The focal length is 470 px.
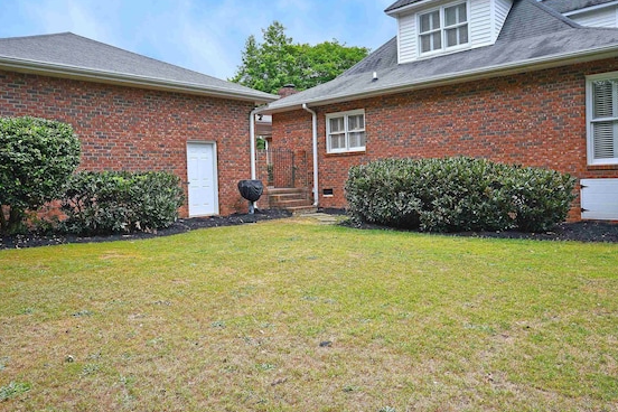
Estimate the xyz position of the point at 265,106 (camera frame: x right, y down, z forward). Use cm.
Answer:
(-129, -297, 1404)

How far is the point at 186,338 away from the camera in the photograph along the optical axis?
3328 millimetres

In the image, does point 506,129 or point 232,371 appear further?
point 506,129

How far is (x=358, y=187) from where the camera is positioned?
387 inches

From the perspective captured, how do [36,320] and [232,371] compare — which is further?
[36,320]

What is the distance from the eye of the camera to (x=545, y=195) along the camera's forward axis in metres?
8.01

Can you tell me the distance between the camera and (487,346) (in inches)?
122

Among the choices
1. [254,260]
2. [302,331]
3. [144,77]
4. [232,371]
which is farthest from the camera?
[144,77]

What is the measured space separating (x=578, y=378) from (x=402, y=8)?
41.5 ft

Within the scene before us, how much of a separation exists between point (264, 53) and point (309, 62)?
419cm

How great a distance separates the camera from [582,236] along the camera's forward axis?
7706mm

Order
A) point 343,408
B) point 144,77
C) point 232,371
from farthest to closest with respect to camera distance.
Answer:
1. point 144,77
2. point 232,371
3. point 343,408

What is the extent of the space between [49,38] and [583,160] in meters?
12.1

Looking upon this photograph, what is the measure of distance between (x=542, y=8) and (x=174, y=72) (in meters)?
9.68

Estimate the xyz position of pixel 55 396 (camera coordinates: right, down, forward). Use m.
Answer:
(-1.34, 1.01, 2.52)

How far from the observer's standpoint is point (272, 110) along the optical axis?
1513 cm

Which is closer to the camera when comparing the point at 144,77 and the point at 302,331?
the point at 302,331

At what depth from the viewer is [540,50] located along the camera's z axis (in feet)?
32.4

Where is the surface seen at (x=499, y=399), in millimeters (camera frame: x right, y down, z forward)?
(974, 984, 2428)

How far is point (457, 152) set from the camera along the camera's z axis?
11312 mm

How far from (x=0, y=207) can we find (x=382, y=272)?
21.5ft

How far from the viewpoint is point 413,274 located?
5149 millimetres

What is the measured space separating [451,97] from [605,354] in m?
9.21
